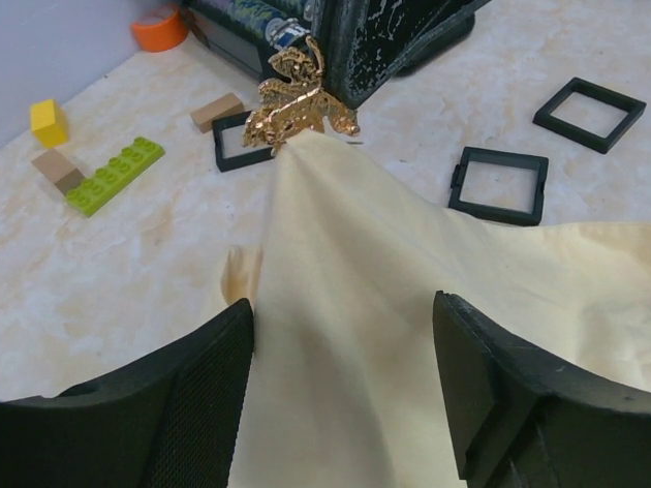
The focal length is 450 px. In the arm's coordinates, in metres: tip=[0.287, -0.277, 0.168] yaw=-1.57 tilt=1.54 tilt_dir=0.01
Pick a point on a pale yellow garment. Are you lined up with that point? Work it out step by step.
Pale yellow garment: at (359, 258)
Going straight down, the gripper lands at: (348, 306)
Gap right in the image: about 0.006 m
Gap up in the image: about 0.002 m
Image right, in the arm's axes = (cos(yaw), sin(yaw)) = (cos(-1.57), sin(-1.57)) = (0.001, -1.000)
Image up, in the arm's axes = (-sin(yaw), cos(yaw)) = (1.000, 0.001)
Move = gap right * image right + gap up * image up = 0.006 * (0.001, -1.000) + 0.002 * (1.000, 0.001) = (0.002, -0.006) m
New position = tip + move = (0.287, -0.277) + (0.002, -0.006) = (0.289, -0.283) m
Length of the move = sqrt(0.002^2 + (-0.006)^2) = 0.006 m
Lined up (within 0.02 m)? 0.006 < 0.02, so yes
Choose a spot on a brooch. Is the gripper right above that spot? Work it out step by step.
Brooch: at (301, 103)
Going straight down, the gripper lands at: (348, 306)
Gap right in the image: about -0.005 m
Gap up in the image: about 0.028 m
Image right, in the arm's axes = (cos(yaw), sin(yaw)) = (cos(-1.57), sin(-1.57)) = (0.001, -1.000)
Image up, in the arm's axes = (-sin(yaw), cos(yaw)) = (1.000, 0.001)
Move = gap right * image right + gap up * image up = -0.005 * (0.001, -1.000) + 0.028 * (1.000, 0.001) = (0.028, 0.005) m
New position = tip + move = (0.287, -0.277) + (0.028, 0.005) = (0.315, -0.272) m
Length of the move = sqrt(0.028^2 + 0.005^2) = 0.028 m
Lined up (within 0.02 m)? 0.028 >= 0.02, so no
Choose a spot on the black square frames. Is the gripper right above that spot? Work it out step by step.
Black square frames: at (499, 183)
Going straight down, the gripper lands at: (348, 306)
Gap right in the image: about 0.104 m
Gap up in the image: about 0.195 m
Image right, in the arm's axes = (cos(yaw), sin(yaw)) = (cos(-1.57), sin(-1.57)) = (0.001, -1.000)
Image up, in the arm's axes = (-sin(yaw), cos(yaw)) = (1.000, 0.001)
Move = gap right * image right + gap up * image up = 0.104 * (0.001, -1.000) + 0.195 * (1.000, 0.001) = (0.195, -0.104) m
New position = tip + move = (0.287, -0.277) + (0.195, -0.104) = (0.482, -0.381) m
Length of the move = sqrt(0.195^2 + (-0.104)^2) = 0.221 m
Lined up (within 0.02 m)? 0.221 >= 0.02, so no
